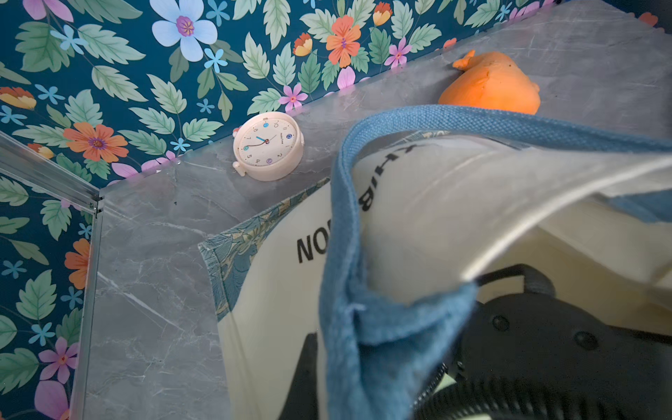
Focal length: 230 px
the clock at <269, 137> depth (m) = 0.44
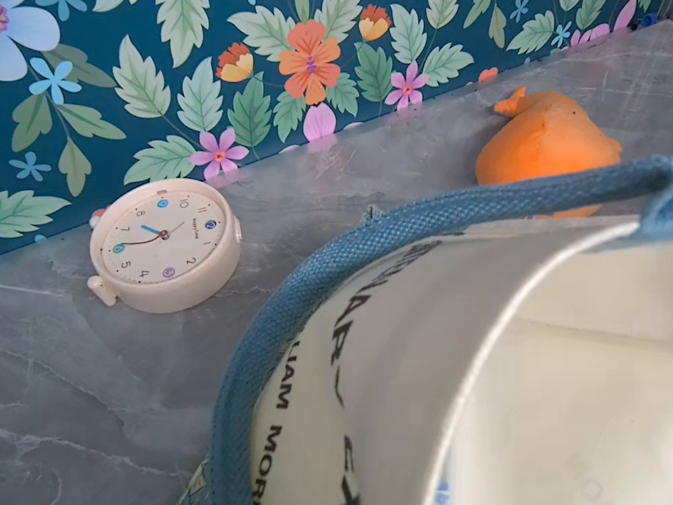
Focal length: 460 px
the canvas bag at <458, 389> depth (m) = 0.08
